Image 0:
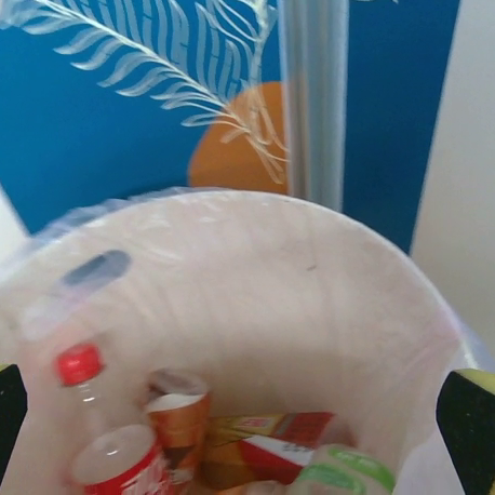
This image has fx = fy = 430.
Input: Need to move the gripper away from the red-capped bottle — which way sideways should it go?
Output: Right
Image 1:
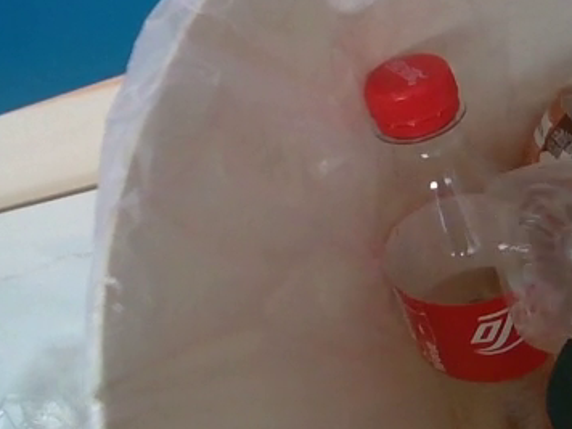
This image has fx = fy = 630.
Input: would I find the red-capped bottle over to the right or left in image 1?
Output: Right
